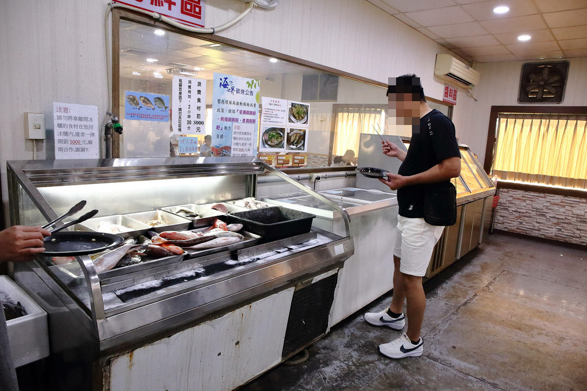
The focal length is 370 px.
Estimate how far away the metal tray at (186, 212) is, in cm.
231.8
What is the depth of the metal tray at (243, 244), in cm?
190.1
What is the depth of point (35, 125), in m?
1.879
